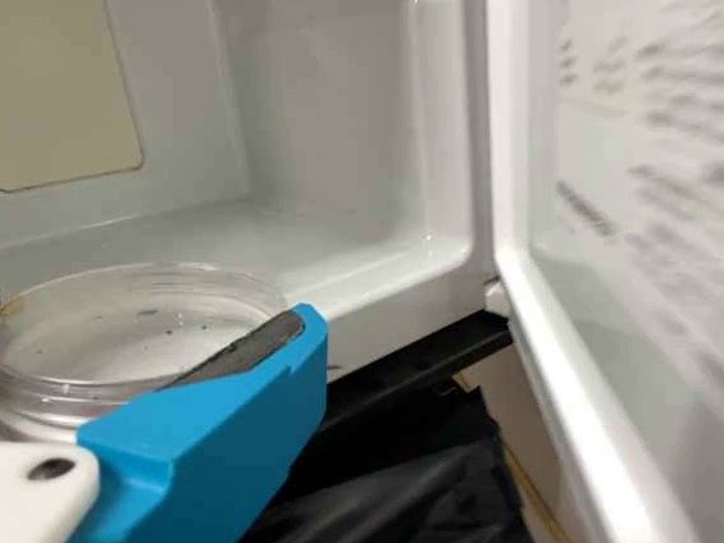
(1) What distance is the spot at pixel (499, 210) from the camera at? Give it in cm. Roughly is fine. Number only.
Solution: 29
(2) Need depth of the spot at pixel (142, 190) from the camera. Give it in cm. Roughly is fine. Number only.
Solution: 46
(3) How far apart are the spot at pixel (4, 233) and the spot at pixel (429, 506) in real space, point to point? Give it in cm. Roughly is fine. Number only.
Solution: 36
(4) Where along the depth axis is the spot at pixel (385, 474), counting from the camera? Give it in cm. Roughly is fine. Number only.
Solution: 28
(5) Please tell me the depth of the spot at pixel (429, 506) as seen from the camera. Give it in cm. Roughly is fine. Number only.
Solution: 26
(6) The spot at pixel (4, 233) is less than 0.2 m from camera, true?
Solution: Nope
